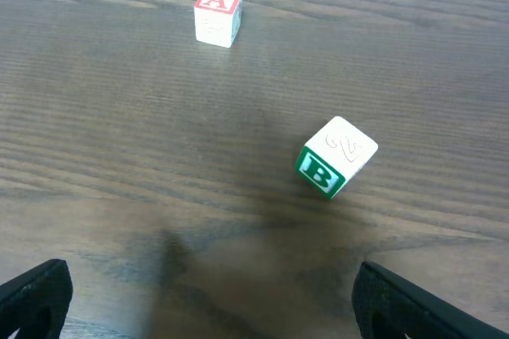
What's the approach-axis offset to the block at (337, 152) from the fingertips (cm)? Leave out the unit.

8.7

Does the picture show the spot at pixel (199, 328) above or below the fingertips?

below

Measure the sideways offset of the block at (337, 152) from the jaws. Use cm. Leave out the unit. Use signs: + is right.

7.2

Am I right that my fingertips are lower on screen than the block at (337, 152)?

yes

